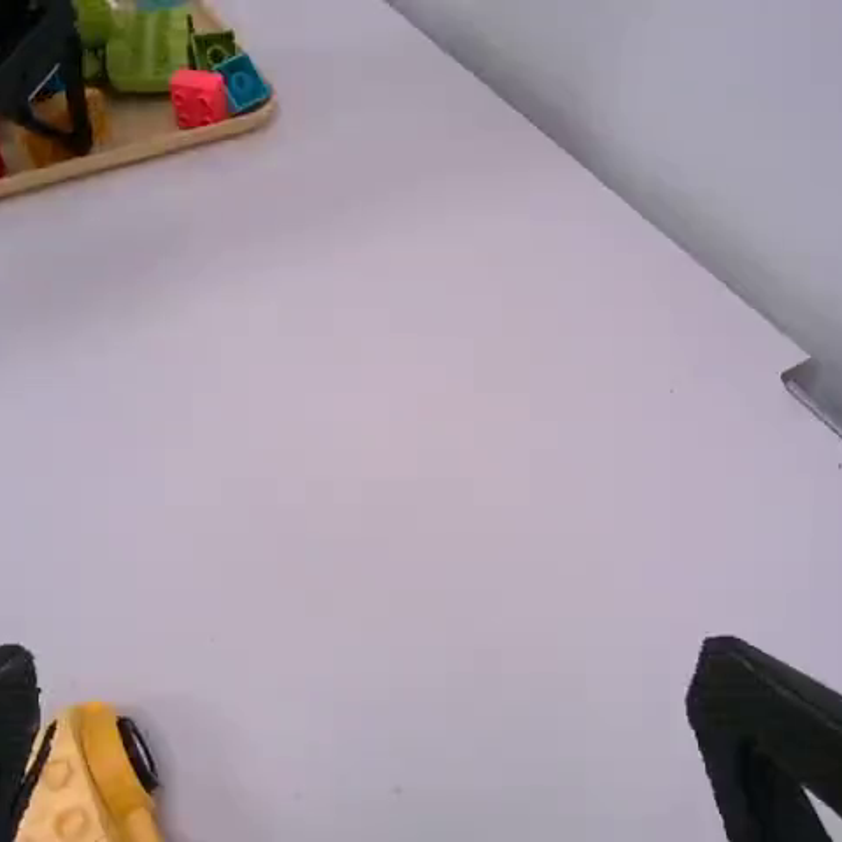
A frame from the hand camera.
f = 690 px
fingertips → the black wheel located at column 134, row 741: 18 cm
